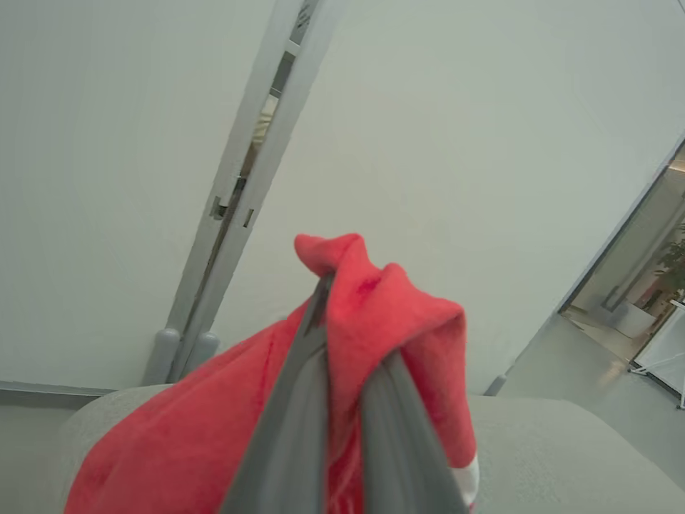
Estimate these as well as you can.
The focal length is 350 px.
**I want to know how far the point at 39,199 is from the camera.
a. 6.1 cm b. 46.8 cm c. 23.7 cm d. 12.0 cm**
b

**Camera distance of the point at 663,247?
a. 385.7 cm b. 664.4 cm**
a

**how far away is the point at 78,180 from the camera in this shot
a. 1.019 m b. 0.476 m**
b

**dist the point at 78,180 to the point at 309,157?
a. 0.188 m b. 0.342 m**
b

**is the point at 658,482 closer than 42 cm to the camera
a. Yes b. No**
b

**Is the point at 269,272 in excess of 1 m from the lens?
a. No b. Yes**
a

